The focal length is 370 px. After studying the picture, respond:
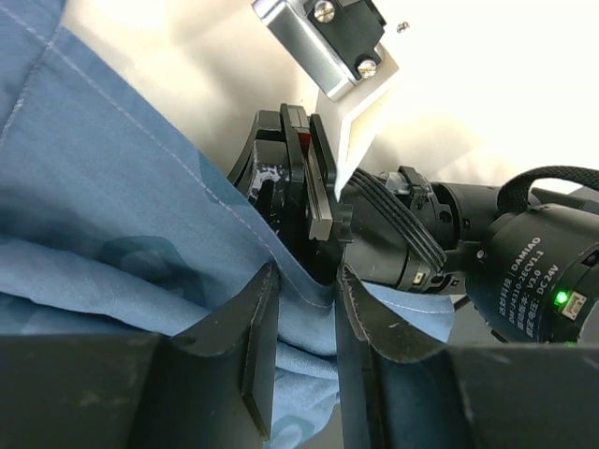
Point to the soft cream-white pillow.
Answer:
(187, 46)

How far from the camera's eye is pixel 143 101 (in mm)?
136

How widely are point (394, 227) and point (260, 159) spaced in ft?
0.204

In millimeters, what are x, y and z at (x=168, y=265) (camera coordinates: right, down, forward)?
(-62, 18, 165)

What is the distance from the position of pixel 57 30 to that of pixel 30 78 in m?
0.020

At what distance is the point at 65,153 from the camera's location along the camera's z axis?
14.4 centimetres

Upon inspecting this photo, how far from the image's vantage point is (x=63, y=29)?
0.128m

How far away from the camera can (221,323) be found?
0.086m

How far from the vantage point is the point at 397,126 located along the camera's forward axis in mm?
228

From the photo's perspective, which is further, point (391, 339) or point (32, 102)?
point (32, 102)

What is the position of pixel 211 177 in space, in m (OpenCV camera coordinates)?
(-0.035, -0.018, 0.139)

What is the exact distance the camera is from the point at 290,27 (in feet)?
0.344

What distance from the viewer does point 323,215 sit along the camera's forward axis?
12.3cm

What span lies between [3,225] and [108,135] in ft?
0.215

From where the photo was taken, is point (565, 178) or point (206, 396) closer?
point (206, 396)

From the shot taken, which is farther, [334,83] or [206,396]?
[334,83]

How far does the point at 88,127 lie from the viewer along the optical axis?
140 millimetres

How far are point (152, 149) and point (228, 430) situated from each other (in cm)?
11.1

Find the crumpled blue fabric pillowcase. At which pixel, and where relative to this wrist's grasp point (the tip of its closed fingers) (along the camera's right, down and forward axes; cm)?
[112, 206], offset (-8.2, -2.7, 0.4)
